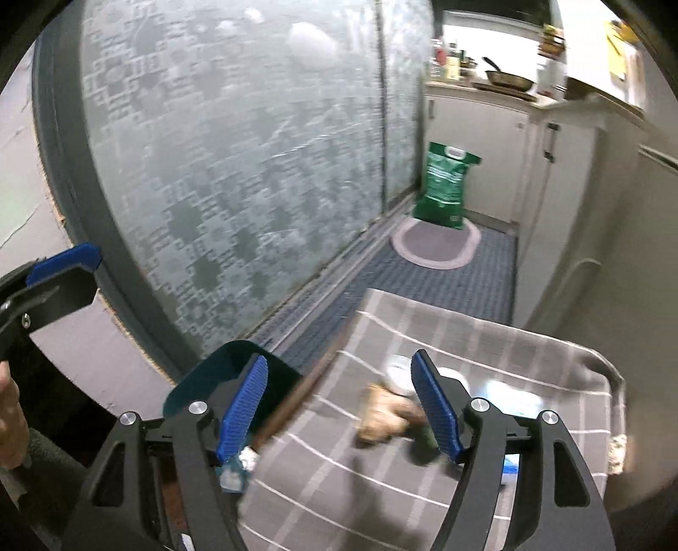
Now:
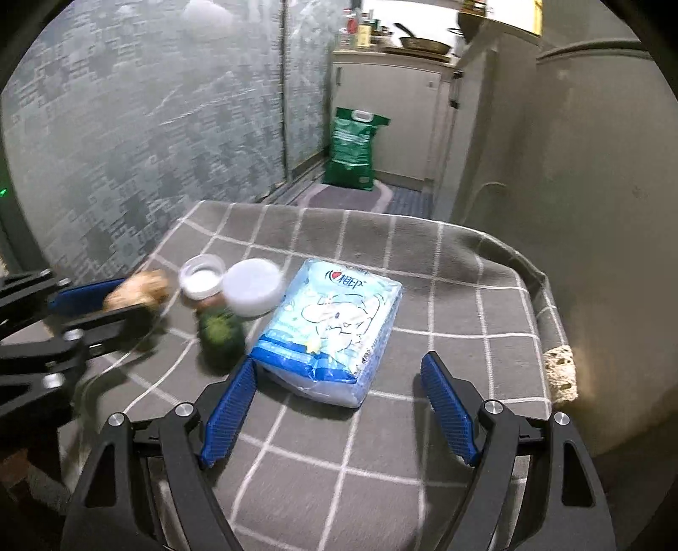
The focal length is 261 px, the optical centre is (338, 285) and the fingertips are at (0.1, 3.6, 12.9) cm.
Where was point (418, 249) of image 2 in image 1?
[554, 366]
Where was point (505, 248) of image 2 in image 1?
[604, 361]
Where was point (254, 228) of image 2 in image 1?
[435, 332]
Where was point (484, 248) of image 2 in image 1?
[592, 363]
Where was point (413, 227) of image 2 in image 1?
[554, 349]
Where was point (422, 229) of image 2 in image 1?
[559, 351]
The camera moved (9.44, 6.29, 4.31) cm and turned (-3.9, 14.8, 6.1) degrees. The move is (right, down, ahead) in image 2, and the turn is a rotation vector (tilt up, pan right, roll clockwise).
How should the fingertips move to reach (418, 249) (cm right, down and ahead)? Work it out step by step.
Same point in image 1: (554, 366)
Lens distortion: too large to triangulate
Depth by eye ≈ 16.2 cm
Right of the camera ≈ 5.2 cm
Down from the camera ≈ -2.3 cm
From the fingertips = (right, down, depth) − fingertips = (5.2, -2.3, 16.2) − (0.1, 3.6, 12.9) = (5.1, -5.9, 3.3) cm
Between the fingers? no
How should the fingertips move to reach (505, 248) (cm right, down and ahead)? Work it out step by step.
Same point in image 1: (604, 361)
Lens distortion: too large to triangulate
Depth by eye ≈ 15.8 cm
Right of the camera ≈ 12.0 cm
Down from the camera ≈ -2.7 cm
From the fingertips = (right, down, depth) − fingertips = (12.0, -2.7, 15.8) − (0.1, 3.6, 12.9) = (11.9, -6.3, 2.9) cm
Between the fingers? no
